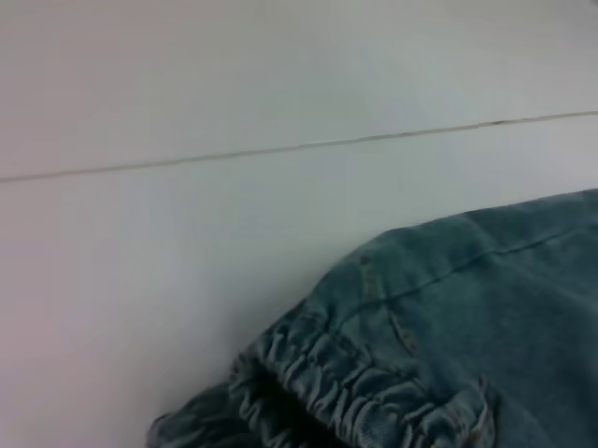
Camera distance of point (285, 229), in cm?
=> Estimated at 34.5 centimeters.
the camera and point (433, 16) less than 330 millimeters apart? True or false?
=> false
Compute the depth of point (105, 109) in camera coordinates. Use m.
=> 0.389 meters or so.
